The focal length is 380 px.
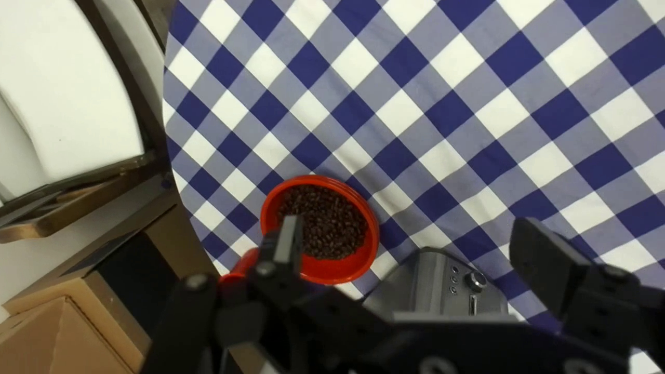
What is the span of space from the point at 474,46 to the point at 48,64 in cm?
87.6

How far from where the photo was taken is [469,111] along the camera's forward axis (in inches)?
17.83

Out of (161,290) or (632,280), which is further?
(161,290)

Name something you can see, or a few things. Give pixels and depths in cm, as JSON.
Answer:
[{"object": "dark beans", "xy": [332, 224], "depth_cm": 53.6}]

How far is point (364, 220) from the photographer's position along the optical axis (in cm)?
51.9

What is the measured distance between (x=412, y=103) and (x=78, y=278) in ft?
2.551

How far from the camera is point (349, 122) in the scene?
50.1cm

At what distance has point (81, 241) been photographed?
1101 millimetres

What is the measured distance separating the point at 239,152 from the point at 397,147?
237 mm

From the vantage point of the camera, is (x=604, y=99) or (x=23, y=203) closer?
(x=604, y=99)

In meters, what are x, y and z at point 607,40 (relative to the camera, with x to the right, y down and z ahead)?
(0.275, -0.150, 0.385)

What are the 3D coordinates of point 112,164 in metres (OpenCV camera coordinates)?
(-0.509, -0.055, 0.877)

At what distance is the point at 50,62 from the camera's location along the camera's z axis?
82.0 centimetres

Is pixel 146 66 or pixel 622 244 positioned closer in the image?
pixel 622 244

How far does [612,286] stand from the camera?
0.361ft

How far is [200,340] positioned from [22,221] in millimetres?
960

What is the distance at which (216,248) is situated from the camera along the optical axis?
0.671 meters

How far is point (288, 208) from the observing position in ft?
1.780
